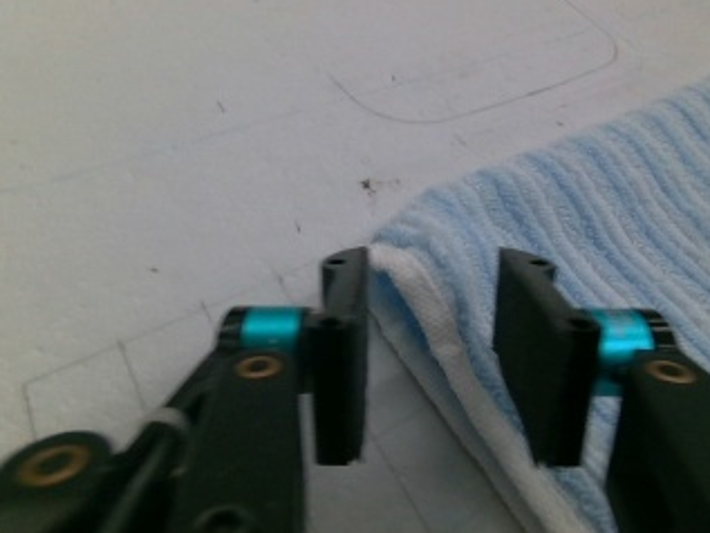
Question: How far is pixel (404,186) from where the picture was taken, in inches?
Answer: 6.0 inches

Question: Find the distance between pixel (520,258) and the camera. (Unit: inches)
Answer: 3.7 inches

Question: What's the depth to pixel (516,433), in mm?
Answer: 106 millimeters

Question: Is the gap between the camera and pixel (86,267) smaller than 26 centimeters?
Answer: yes

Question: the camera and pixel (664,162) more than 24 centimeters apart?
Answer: no

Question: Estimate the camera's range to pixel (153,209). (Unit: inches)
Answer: 5.4 inches

